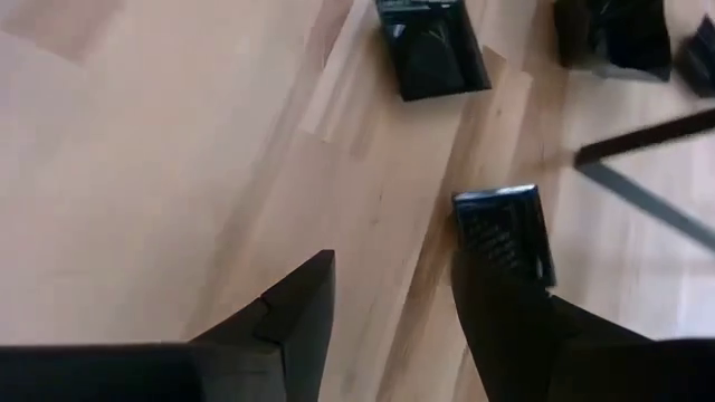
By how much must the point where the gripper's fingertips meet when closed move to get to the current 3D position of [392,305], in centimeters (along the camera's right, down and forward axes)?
(0.4, 3.6, 8.1)

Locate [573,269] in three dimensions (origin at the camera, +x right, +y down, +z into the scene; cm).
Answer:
(13.9, 4.6, 23.9)

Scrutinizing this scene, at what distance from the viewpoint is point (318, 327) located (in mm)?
82

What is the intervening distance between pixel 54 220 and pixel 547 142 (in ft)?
0.907

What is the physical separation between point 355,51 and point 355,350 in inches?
6.33

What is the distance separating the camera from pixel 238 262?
166 mm

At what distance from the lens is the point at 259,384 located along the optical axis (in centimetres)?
4.9

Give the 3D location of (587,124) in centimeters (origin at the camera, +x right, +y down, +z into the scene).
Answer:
(16.5, -5.7, 26.6)

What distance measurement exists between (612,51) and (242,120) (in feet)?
0.836

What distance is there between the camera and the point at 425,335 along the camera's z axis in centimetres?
19.4

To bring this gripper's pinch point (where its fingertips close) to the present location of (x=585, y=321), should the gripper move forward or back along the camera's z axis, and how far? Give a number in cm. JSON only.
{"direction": "back", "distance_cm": 4.6}

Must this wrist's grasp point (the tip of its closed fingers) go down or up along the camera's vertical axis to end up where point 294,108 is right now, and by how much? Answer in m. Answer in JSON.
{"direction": "up", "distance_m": 0.066}

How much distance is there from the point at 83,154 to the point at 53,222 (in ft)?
0.098

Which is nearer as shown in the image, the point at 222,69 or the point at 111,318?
the point at 111,318

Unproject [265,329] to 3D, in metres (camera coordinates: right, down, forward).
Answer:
(-0.017, 0.022, 0.061)

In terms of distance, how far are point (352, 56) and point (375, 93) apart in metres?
0.024

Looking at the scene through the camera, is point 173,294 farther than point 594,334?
Yes

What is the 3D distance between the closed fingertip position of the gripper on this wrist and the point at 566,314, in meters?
0.051

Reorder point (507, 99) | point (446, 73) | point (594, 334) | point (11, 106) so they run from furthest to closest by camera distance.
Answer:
point (507, 99) → point (446, 73) → point (11, 106) → point (594, 334)

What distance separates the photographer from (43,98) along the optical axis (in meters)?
0.148

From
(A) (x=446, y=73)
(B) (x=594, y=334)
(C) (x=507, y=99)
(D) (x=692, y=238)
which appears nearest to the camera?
(B) (x=594, y=334)

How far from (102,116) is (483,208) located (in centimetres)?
19.3

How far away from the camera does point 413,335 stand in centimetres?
19.2

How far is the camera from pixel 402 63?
202mm

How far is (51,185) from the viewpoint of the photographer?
0.475 ft

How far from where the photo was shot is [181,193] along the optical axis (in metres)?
0.162

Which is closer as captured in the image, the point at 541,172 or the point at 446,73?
the point at 446,73
